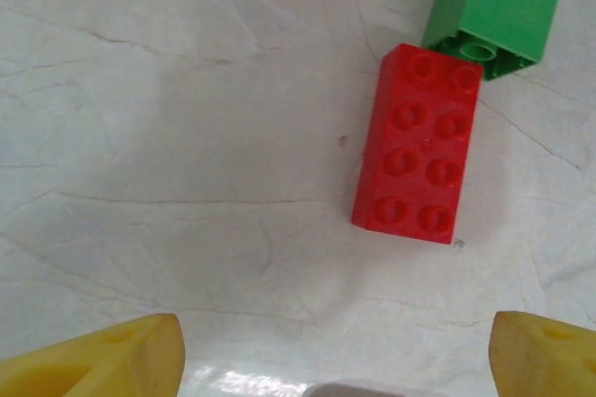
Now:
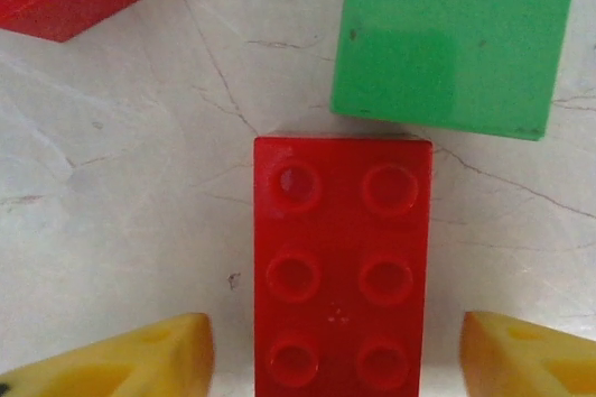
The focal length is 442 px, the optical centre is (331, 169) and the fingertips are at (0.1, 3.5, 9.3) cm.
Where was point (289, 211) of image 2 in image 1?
[418, 79]
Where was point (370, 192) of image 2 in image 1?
[457, 79]
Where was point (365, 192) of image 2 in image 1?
[455, 78]
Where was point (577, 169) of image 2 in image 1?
[532, 115]
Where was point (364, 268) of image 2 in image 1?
[449, 116]
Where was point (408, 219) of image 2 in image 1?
[471, 96]
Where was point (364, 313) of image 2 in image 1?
[442, 141]
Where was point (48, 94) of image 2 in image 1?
[256, 2]
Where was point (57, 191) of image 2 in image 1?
[244, 61]
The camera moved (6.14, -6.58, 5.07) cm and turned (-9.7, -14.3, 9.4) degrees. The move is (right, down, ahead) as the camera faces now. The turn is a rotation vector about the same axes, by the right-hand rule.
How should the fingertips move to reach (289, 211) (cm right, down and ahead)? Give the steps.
In image 1: (418, 79)
Lens distortion: small
Corrected for the turn = (418, 79) rotated by (9.7, 14.3, -9.4) degrees = (524, -39)
Shift in y = -39 − 211 = -250 px
Pixels from centre = -39 − 169 = -208 px
Depth = (focal length × move down − pixels from centre × move ahead) ÷ shift = (442 × (-6.58) − (-208) × 5.07) ÷ (-250) = (-2908.36 − (-1054.56)) ÷ (-250) = -1853.8 ÷ (-250) = 7.4 cm
Right of the camera = (x − centre x) × depth ÷ focal length = (289 − 331) × 7.4 ÷ 442 = -0.7 cm
Down from the camera = (y − centre y) × depth ÷ focal length = (211 − 169) × 7.4 ÷ 442 = 0.7 cm
Offset = (right, down, depth) − fingertips = (-0.7, 0.7, 7.4) − (0.1, 3.5, 9.3) = (-0.8, -2.8, -1.9) cm
If I closed now, would that point be between the fingertips? no
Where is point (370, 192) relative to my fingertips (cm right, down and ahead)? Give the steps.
In image 1: (457, 79)
Lens distortion: small
Corrected for the turn = (457, 79) rotated by (9.7, 14.3, -9.4) degrees = (573, -51)
Shift in y = -51 − 192 = -243 px
Pixels from centre = -51 − 169 = -220 px
Depth = (focal length × move down − pixels from centre × move ahead) ÷ shift = (442 × (-6.58) − (-220) × 5.07) ÷ (-243) = (-2908.36 − (-1115.4)) ÷ (-243) = -1792.96 ÷ (-243) = 7.4 cm
Right of the camera = (x − centre x) × depth ÷ focal length = (370 − 331) × 7.4 ÷ 442 = 0.7 cm
Down from the camera = (y − centre y) × depth ÷ focal length = (192 − 169) × 7.4 ÷ 442 = 0.4 cm
Offset = (right, down, depth) − fingertips = (0.7, 0.4, 7.4) − (0.1, 3.5, 9.3) = (0.6, -3.1, -1.9) cm
If I closed now, would that point be between the fingertips? no
